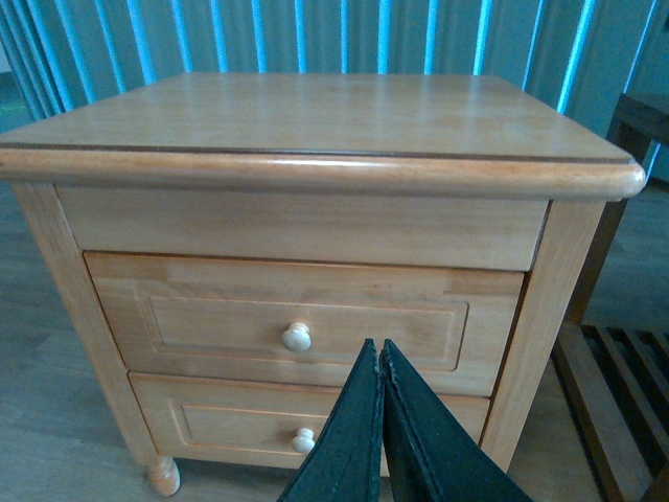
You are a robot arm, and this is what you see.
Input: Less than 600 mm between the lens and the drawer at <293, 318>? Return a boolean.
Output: true
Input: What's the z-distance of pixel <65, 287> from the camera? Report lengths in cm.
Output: 36.7 cm from the camera.
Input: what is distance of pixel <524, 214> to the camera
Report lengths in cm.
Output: 29.0 cm.
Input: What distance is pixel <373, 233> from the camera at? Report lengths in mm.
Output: I'd estimate 308 mm.
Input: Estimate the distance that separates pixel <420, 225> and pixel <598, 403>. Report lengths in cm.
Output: I get 53.3 cm.
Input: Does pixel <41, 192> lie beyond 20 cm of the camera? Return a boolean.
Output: true
